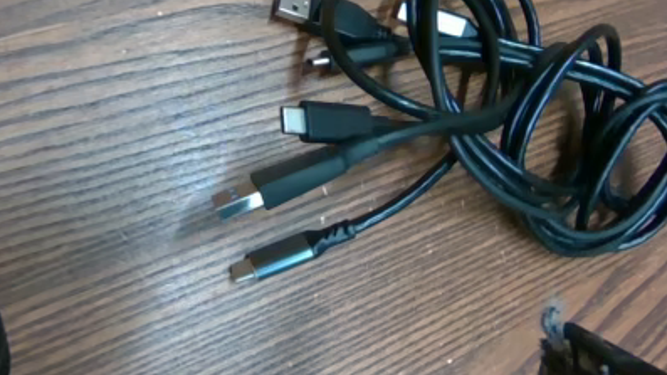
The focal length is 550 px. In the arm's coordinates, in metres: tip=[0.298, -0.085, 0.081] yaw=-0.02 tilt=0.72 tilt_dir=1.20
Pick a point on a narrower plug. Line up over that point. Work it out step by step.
Narrower plug: pixel (303, 120)
Going straight down, the gripper lands at: (197, 307)
Gap right in the image ≈ 0.020 m
Gap up in the image ≈ 0.054 m
Image right, in the arm's axes = (cos(yaw), sin(yaw)) = (cos(-0.02), sin(-0.02)) = (1.000, -0.020)
Image up, in the arm's axes = (-sin(yaw), cos(yaw)) = (0.020, 1.000)
Move = gap right × image right + gap up × image up = 0.020 × (1.000, -0.020) + 0.054 × (0.020, 1.000) = (0.021, 0.054) m
Goal = tip + move = (0.298, -0.085) + (0.021, 0.054) = (0.319, -0.031) m
Distance to move = √(0.021² + 0.054²) = 0.058 m
Lined up before the move (within 0.02 m)? 0.058 ≥ 0.02, so no
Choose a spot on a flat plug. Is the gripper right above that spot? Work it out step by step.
Flat plug: pixel (239, 204)
Going straight down, the gripper lands at: (197, 307)
Gap right in the image ≈ 0.003 m
Gap up in the image ≈ 0.030 m
Image right, in the arm's axes = (cos(yaw), sin(yaw)) = (cos(-0.02), sin(-0.02)) = (1.000, -0.020)
Image up, in the arm's axes = (-sin(yaw), cos(yaw)) = (0.020, 1.000)
Move = gap right × image right + gap up × image up = 0.003 × (1.000, -0.020) + 0.030 × (0.020, 1.000) = (0.004, 0.030) m
Goal = tip + move = (0.298, -0.085) + (0.004, 0.030) = (0.302, -0.055) m
Distance to move = √(0.004² + 0.030²) = 0.030 m
Lined up (within 0.02 m)? 0.030 ≥ 0.02, so no
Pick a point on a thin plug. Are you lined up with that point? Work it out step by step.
Thin plug: pixel (256, 268)
Going straight down, the gripper lands at: (197, 307)
Gap right in the image ≈ 0.018 m
Gap up in the image ≈ 0.013 m
Image right, in the arm's axes = (cos(yaw), sin(yaw)) = (cos(-0.02), sin(-0.02)) = (1.000, -0.020)
Image up, in the arm's axes = (-sin(yaw), cos(yaw)) = (0.020, 1.000)
Move = gap right × image right + gap up × image up = 0.018 × (1.000, -0.020) + 0.013 × (0.020, 1.000) = (0.018, 0.013) m
Goal = tip + move = (0.298, -0.085) + (0.018, 0.013) = (0.316, -0.072) m
Distance to move = √(0.018² + 0.013²) = 0.022 m
Lined up (within 0.02 m)? 0.022 ≥ 0.02, so no
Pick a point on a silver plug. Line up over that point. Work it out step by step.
Silver plug: pixel (293, 4)
Going straight down, the gripper lands at: (197, 307)
Gap right in the image ≈ 0.031 m
Gap up in the image ≈ 0.111 m
Image right, in the arm's axes = (cos(yaw), sin(yaw)) = (cos(-0.02), sin(-0.02)) = (1.000, -0.020)
Image up, in the arm's axes = (-sin(yaw), cos(yaw)) = (0.020, 1.000)
Move = gap right × image right + gap up × image up = 0.031 × (1.000, -0.020) + 0.111 × (0.020, 1.000) = (0.033, 0.110) m
Goal = tip + move = (0.298, -0.085) + (0.033, 0.110) = (0.331, 0.025) m
Distance to move = √(0.033² + 0.110²) = 0.115 m
Lined up before the move (within 0.02 m)? 0.115 ≥ 0.02, so no
